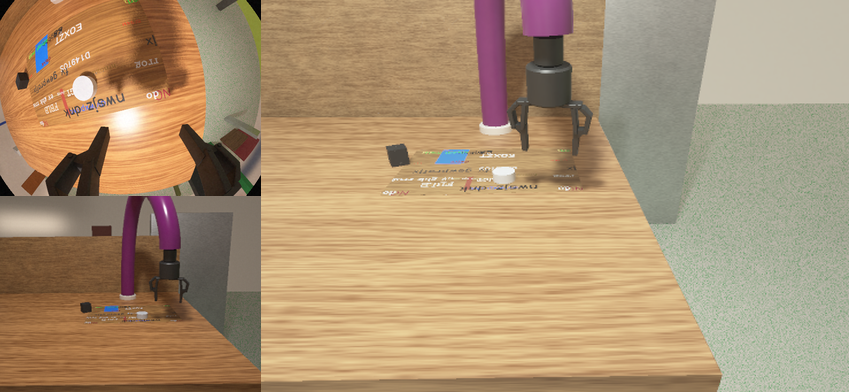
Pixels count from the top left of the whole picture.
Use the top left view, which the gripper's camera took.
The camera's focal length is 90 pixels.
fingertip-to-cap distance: 12 centimeters
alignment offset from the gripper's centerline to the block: left by 33 centimeters, then up by 6 centimeters
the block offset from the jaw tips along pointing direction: 8 centimeters
